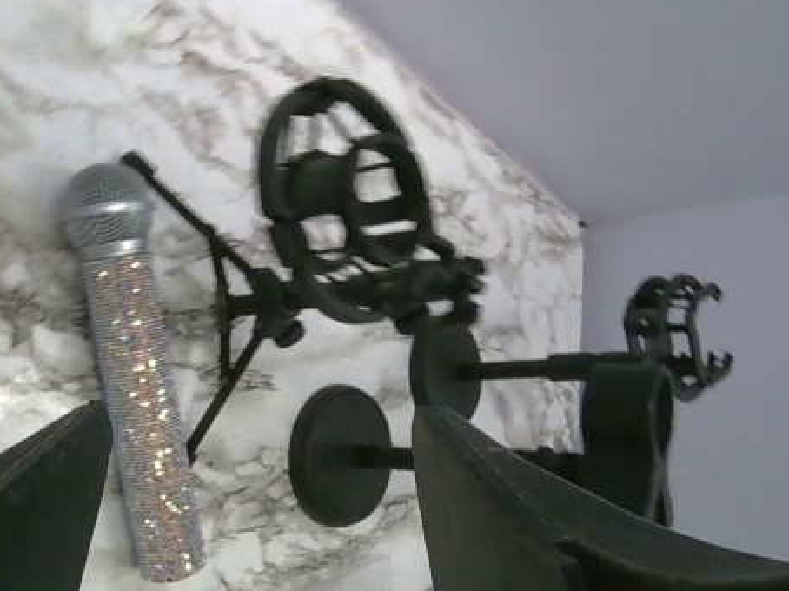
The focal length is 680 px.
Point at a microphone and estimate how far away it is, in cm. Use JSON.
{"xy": [106, 200], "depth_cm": 35.2}
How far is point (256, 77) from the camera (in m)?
0.50
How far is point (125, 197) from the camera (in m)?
0.36
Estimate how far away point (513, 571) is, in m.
0.08
